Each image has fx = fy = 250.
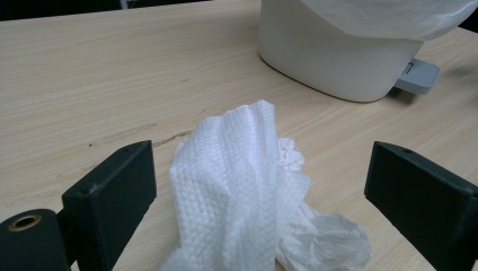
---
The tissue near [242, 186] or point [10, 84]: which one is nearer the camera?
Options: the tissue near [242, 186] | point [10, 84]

the tissue near [242, 186]

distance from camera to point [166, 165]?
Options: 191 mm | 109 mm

191 mm

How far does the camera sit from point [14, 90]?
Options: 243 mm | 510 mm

243 mm

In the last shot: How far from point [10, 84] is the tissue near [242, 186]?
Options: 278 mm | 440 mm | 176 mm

278 mm

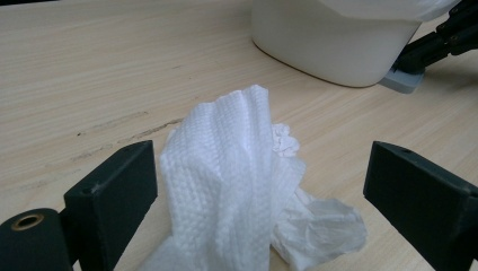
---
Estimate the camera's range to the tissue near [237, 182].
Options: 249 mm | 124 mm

124 mm

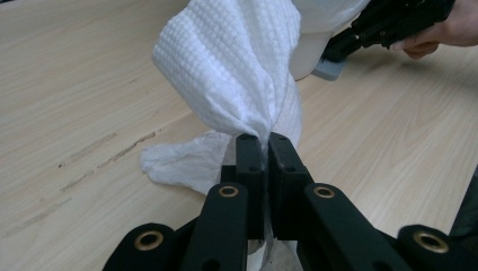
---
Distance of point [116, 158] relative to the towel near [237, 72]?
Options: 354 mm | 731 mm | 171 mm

171 mm

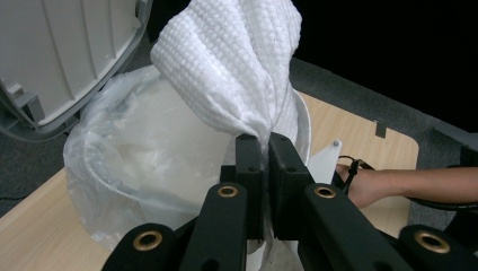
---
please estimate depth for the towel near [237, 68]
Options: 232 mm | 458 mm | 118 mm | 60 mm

118 mm

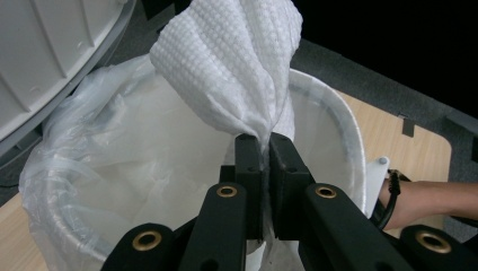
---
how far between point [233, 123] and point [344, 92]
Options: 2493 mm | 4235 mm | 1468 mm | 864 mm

1468 mm

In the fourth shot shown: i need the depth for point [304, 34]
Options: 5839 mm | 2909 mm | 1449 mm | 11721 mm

1449 mm

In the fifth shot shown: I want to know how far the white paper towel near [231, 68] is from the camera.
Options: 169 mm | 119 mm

119 mm

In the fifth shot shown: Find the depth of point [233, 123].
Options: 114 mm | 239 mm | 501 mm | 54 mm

114 mm

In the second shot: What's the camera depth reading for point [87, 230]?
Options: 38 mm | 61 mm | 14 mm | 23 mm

61 mm

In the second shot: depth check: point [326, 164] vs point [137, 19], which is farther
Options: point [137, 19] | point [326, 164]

point [137, 19]

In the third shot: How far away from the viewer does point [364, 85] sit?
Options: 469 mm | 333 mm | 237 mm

333 mm

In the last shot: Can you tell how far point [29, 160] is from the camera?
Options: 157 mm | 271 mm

157 mm

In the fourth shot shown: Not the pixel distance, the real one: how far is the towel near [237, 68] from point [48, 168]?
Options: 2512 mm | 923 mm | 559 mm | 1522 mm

1522 mm

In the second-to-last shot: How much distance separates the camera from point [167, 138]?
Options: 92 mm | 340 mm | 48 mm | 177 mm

340 mm

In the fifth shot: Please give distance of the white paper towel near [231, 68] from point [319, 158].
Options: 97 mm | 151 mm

151 mm

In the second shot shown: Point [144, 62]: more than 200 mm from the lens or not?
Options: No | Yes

Yes

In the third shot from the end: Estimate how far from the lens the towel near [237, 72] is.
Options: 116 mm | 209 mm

116 mm

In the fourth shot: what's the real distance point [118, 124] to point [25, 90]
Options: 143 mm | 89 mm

89 mm

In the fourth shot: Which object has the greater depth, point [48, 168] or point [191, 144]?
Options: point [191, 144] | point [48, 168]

point [48, 168]

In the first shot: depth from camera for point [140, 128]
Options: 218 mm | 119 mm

218 mm

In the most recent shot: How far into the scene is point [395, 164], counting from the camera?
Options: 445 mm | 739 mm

445 mm

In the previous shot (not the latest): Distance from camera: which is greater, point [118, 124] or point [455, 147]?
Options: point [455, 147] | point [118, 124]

point [455, 147]

